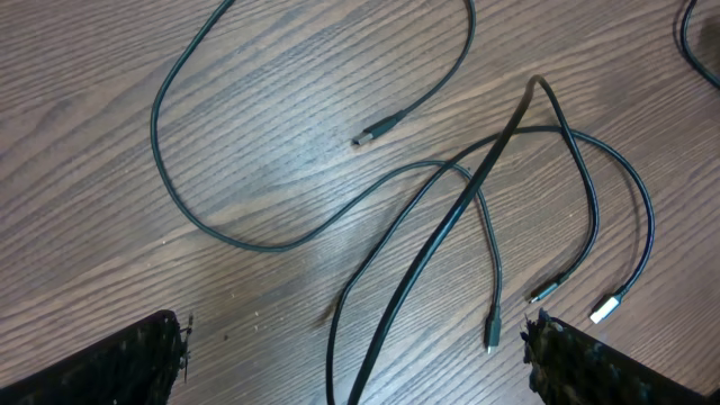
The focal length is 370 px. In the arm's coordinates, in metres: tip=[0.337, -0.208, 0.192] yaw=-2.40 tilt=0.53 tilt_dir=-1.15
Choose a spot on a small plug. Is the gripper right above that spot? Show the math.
Small plug: pixel (493, 322)
Going straight down, the gripper lands at: (314, 257)
Error right in the image ~ 0.152 m
Error up in the image ~ -0.056 m
Image right, in the arm's axes = (cos(yaw), sin(yaw)) = (cos(-2.40), sin(-2.40)) = (-0.737, -0.675)
Image up, in the arm's axes = (-sin(yaw), cos(yaw)) = (0.675, -0.737)
Move = error right * image right + error up * image up = 0.152 * (-0.737, -0.675) + (-0.056) * (0.675, -0.737) = (-0.150, -0.061) m
Target = tip + move = (0.337, -0.208) + (-0.150, -0.061) = (0.187, -0.269) m
Distance to move = sqrt((-0.150)**2 + (-0.061)**2) = 0.162 m
Lined up (within 0.02 m)? 0.162 >= 0.02, so no
